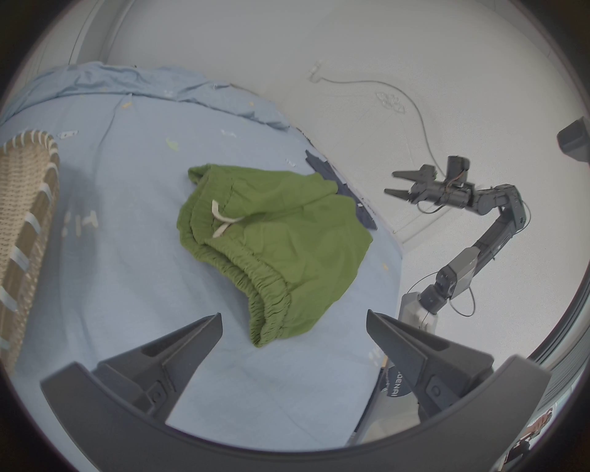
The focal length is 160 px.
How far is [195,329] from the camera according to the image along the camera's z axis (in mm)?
61

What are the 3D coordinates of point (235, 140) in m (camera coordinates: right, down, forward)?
(-0.170, -0.272, 0.396)

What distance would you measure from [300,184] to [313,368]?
297 mm

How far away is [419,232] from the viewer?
2.472 ft

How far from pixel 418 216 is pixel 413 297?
0.518m

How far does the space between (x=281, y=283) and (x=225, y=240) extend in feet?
0.230

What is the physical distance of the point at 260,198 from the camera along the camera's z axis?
0.637ft

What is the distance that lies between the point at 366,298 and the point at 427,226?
2.368 ft

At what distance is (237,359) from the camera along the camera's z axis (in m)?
0.127

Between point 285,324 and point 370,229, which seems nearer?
point 285,324

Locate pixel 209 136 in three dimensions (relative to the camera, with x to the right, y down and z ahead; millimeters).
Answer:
(-214, -251, 331)

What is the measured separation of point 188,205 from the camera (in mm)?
153

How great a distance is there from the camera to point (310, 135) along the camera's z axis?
3.442 feet

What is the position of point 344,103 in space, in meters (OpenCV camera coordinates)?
(0.328, -0.884, 0.842)

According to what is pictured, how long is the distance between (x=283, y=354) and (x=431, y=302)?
1.603ft

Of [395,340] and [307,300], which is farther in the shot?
[307,300]

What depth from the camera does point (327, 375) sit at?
0.535ft

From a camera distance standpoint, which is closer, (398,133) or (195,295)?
(195,295)

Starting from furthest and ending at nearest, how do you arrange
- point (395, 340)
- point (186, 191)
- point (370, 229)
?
point (370, 229), point (186, 191), point (395, 340)

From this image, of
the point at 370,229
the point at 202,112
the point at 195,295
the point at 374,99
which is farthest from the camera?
the point at 374,99

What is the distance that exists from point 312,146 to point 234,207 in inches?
39.24

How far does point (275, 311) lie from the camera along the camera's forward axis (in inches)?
5.15

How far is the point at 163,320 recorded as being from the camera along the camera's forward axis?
107 mm
